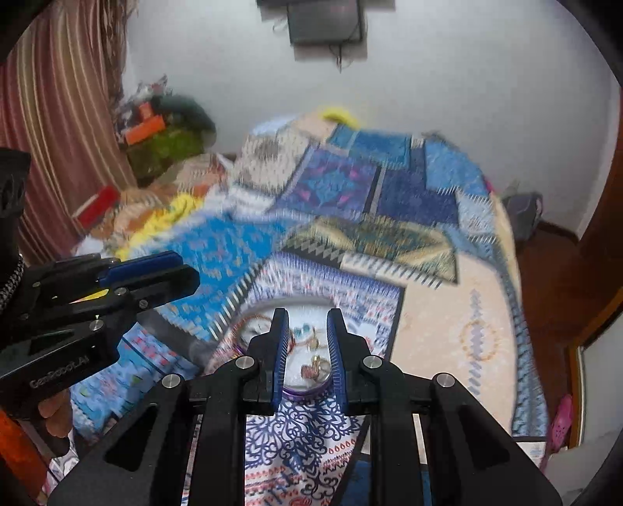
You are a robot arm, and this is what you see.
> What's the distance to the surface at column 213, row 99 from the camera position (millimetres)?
around 1342 mm
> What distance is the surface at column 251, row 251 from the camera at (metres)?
around 0.343 m
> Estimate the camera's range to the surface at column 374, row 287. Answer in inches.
around 10.6 in
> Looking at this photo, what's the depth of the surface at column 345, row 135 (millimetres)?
around 696 mm
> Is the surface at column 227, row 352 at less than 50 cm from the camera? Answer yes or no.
yes
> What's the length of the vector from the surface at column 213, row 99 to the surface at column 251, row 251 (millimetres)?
around 1591 mm
